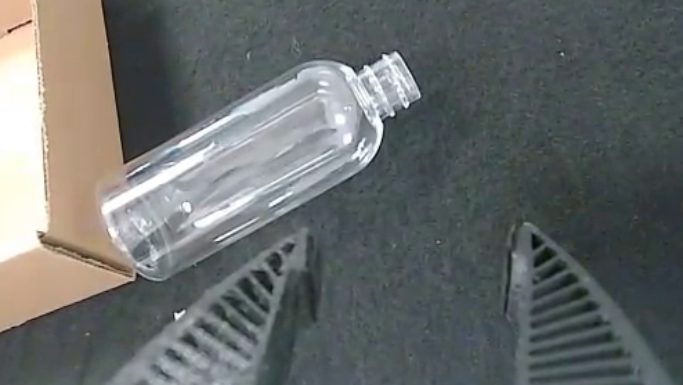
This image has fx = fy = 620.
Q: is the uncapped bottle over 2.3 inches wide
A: No
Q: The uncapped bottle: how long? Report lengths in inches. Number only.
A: 4
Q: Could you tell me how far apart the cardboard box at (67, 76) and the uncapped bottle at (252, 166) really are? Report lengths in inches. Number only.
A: 3
